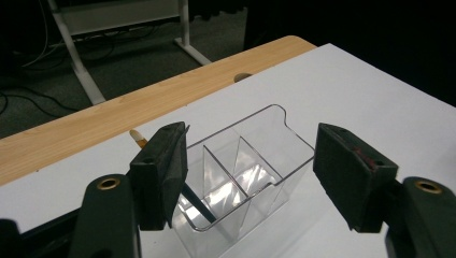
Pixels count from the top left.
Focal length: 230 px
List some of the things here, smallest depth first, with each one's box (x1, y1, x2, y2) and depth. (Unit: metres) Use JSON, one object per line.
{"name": "paintbrush", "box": [130, 129, 216, 224], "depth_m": 0.185}
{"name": "clear plastic organizer", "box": [173, 105, 314, 257], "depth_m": 0.239}
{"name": "white metal stand", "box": [47, 0, 211, 105], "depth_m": 1.260}

